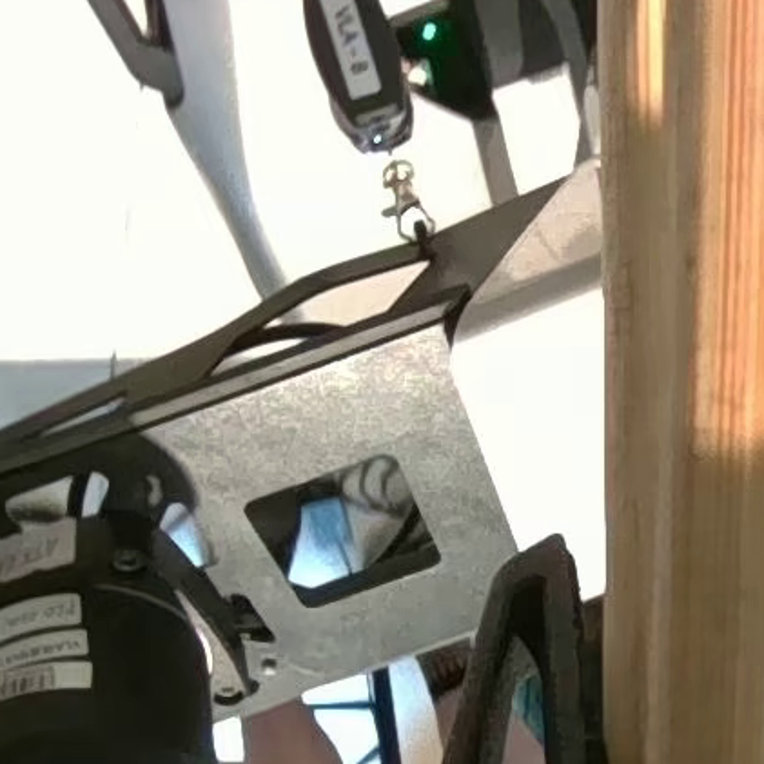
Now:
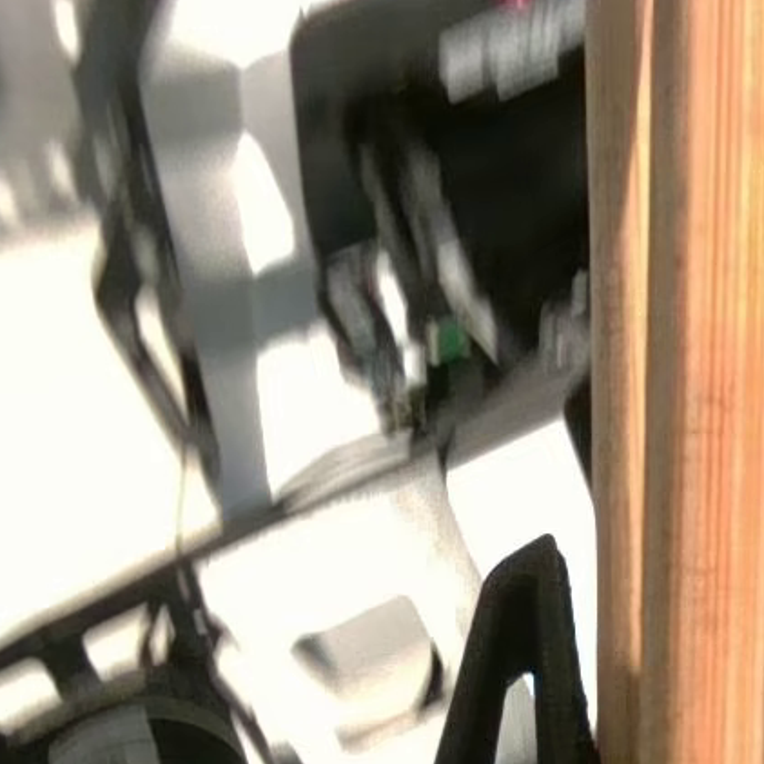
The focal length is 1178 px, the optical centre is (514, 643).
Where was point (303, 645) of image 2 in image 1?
[264, 500]
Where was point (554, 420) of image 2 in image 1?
[599, 278]
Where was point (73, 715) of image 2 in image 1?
out of view
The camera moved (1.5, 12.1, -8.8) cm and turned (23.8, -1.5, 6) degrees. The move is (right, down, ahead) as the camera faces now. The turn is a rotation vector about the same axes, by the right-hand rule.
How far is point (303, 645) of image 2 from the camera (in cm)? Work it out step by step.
Same point in image 1: (264, 500)
Lens distortion: small
With the camera's turn undone = (264, 500) rotated by (-23.8, 1.5, -6) degrees = (299, 1026)
Parallax in y = 1026 - 645 = 381 px
Pixels from centre = 1026 - 643 = 383 px
Depth = (focal length × move down - pixels from centre × move ahead) / parallax = (1178 × 12.1 - 383 × (-8.8)) / 381 = (14253.8 - (-3370.4)) / 381 = 17624.2 / 381 = 46.3 cm
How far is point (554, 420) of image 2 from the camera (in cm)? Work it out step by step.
Same point in image 1: (599, 278)
Lens distortion: small
With the camera's turn undone = (599, 278) rotated by (-23.8, 1.5, -6) degrees = (615, 770)
Parallax in y = 770 - 420 = 350 px
Pixels from centre = 770 - 643 = 127 px
Depth = (focal length × move down - pixels from centre × move ahead) / parallax = (1178 × 12.1 - 127 × (-8.8)) / 350 = (14253.8 - (-1117.6)) / 350 = 15371.4 / 350 = 43.9 cm
